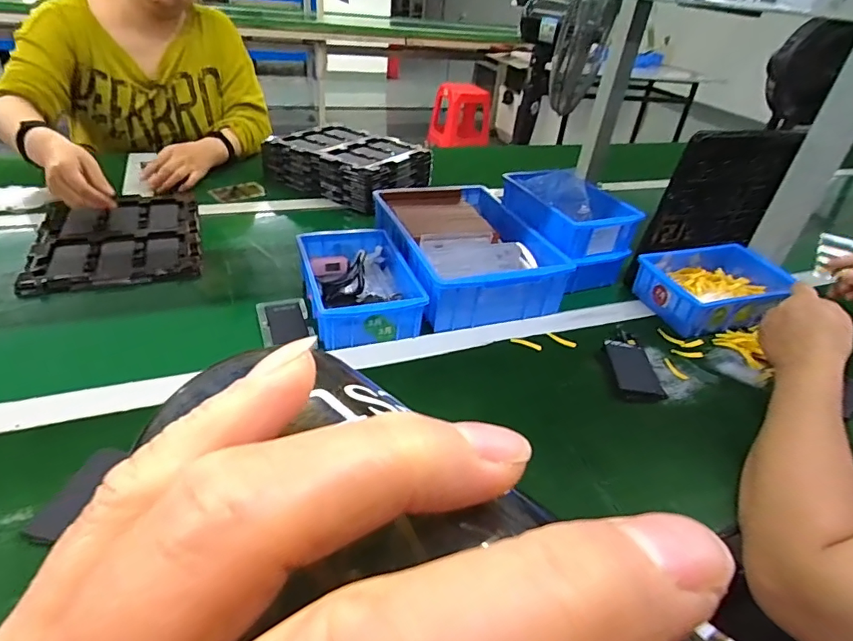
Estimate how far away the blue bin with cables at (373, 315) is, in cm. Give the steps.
Opposite edges: (309, 308), (424, 289)
Real size: about 15.7 cm
Size in the image = sqrt((424 - 309)^2 + (308 - 289)^2) = 117 px
Focal length: about 500 px
Depth = focal length * real size / size in the image = 500 * 15.7 / 117 = 67.1 cm
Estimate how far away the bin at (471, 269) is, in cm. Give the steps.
Opposite edges: (373, 193), (559, 308)
Real size: about 33.5 cm
Size in the image = sqrt((559 - 373)^2 + (308 - 193)^2) = 219 px
Depth = focal length * real size / size in the image = 500 * 33.5 / 219 = 76.5 cm
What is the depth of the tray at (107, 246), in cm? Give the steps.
Opposite edges: (16, 279), (202, 258)
Real size: about 28.9 cm
Size in the image = sqrt((202 - 16)^2 + (279 - 258)^2) = 187 px
Depth = focal length * real size / size in the image = 500 * 28.9 / 187 = 77.3 cm
